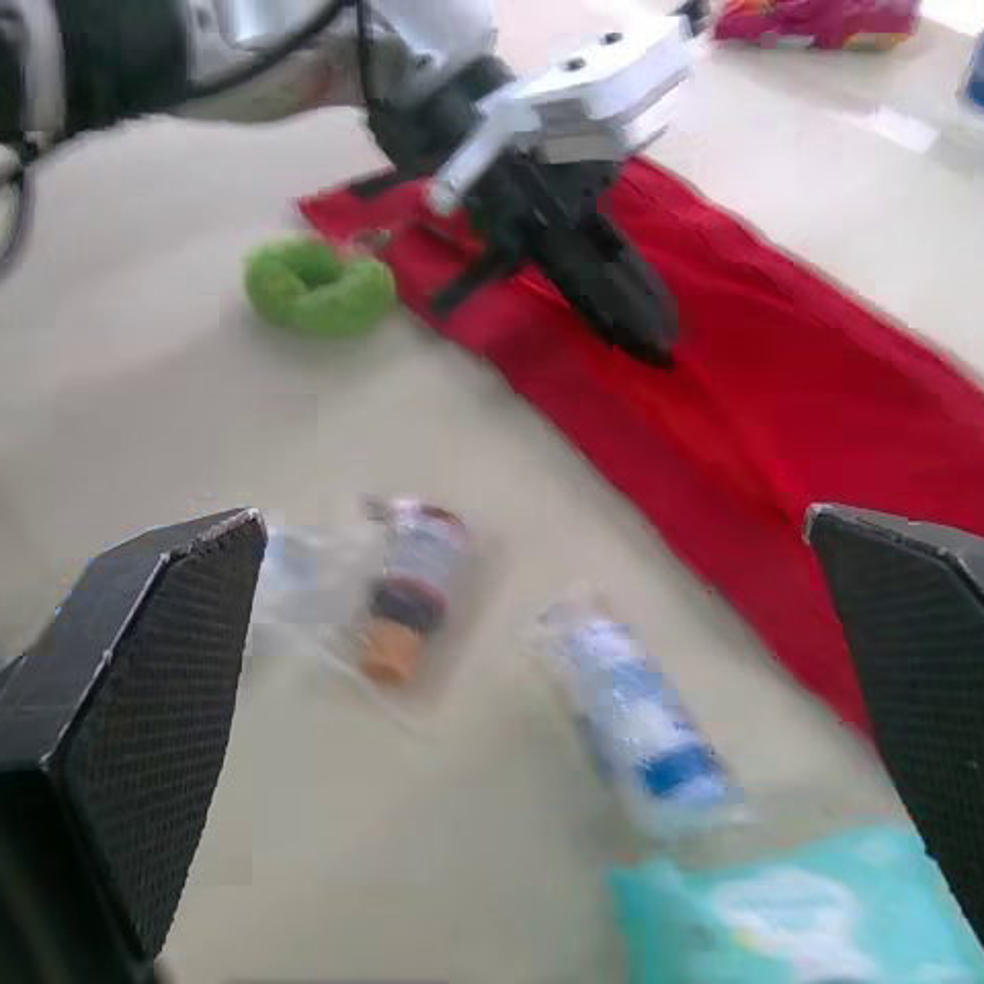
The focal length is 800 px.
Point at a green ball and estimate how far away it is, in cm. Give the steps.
Position in the image: (310, 288)
Opposite edges: (247, 264), (389, 312)
Size in the image = √((389 - 247)² + (312 - 264)²) = 150 px
Real size ≈ 7.3 cm
Distance from the camera = focal length × real size / size in the image = 800 × 7.3 / 150 = 38.9 cm
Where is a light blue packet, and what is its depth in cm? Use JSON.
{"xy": [855, 907], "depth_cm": 22.0}
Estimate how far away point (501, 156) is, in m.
0.306
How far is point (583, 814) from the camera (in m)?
0.252
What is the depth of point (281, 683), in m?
0.279
